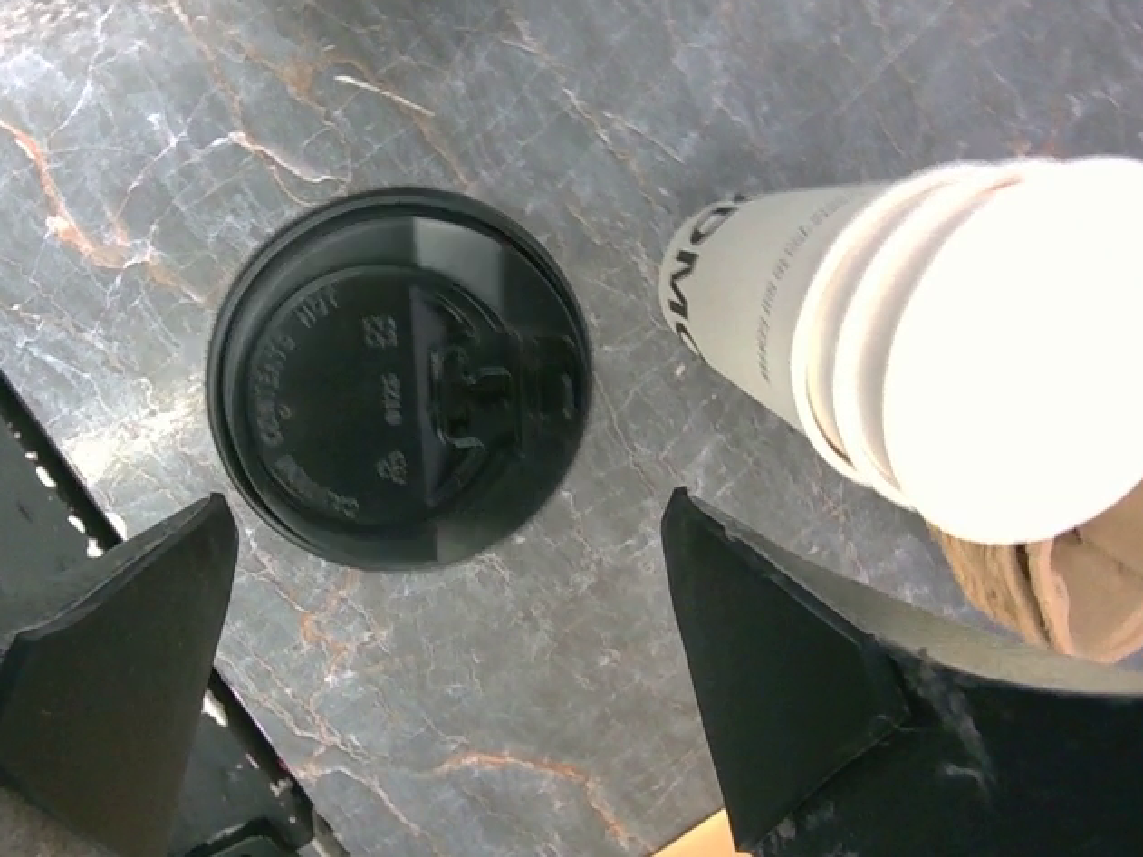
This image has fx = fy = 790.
Q: Would a 1.7 in slot accommodate the black lid widthwise? Write 1 for yes and 0 for no.
A: 0
Q: What's the camera depth reading for the black lid, in inches? Roughly is fine. Tell me briefly.
A: Looking through the camera, the black lid is about 7 in away.
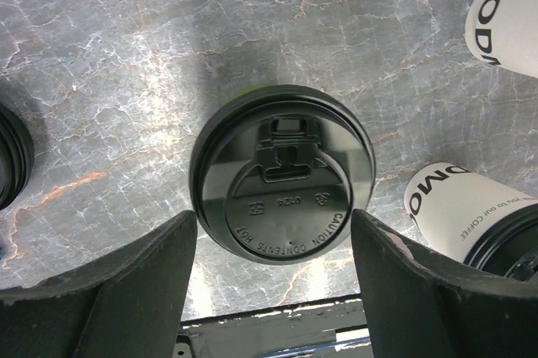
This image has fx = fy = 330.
Q: What's the camera depth reading for the white paper coffee cup near (530, 29), in inches? Roughly is fine. Tell me briefly.
A: Looking through the camera, the white paper coffee cup near (530, 29) is about 7 in away.
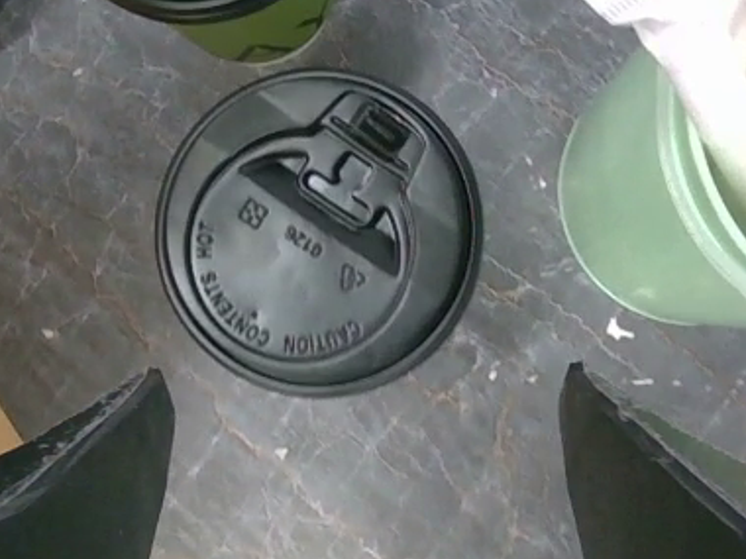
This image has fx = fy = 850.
Q: What's the camera depth reading for the black lid near (322, 199), in inches? Roughly is fine. Tell me briefly.
A: Looking through the camera, the black lid near (322, 199) is about 9 in away.
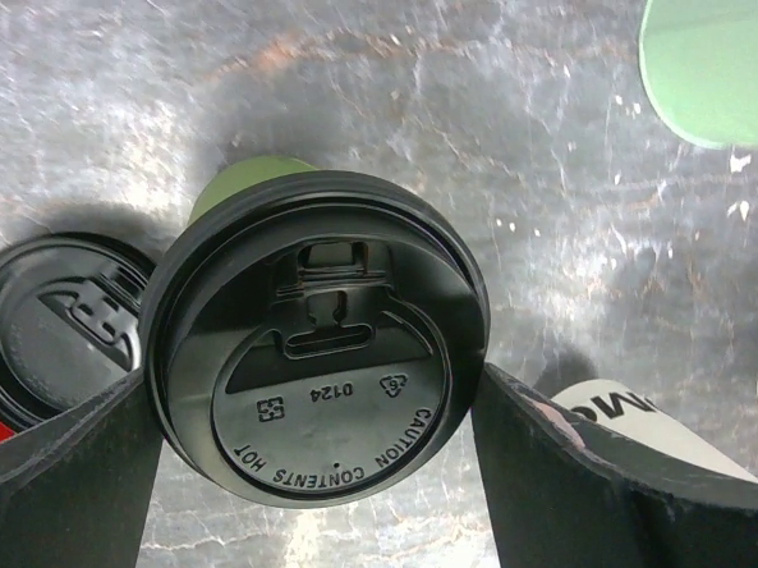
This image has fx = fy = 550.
Q: What's the camera depth reading for the black lid near (313, 325), in inches? Roughly is fine. Tell me briefly.
A: Looking through the camera, the black lid near (313, 325) is about 5 in away.
